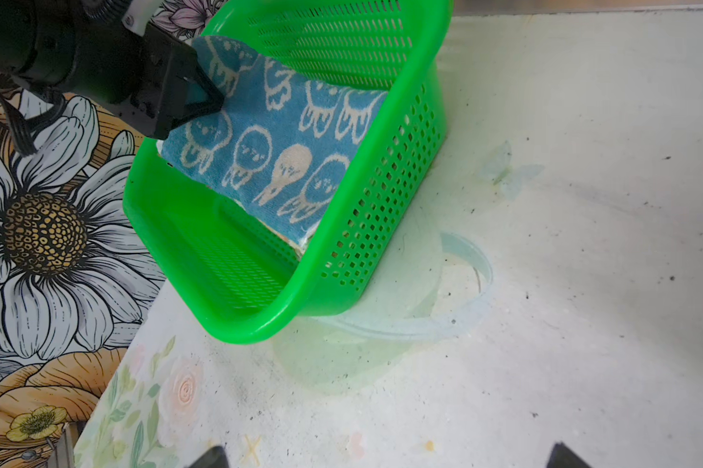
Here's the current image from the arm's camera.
Query: How far is it, along the gripper's heading, from the fingertips to the green basket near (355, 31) in centimeters?
Result: 27.4
Query: Where's the blue towel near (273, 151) relative to you, gripper frame, all three ways in centimeters?
Result: left: 10.6, up: 5.2 and forward: 26.7
Query: Gripper-to-green basket alignment offset, please. Measure in centimeters.
Result: left: 2.3 and up: 14.2
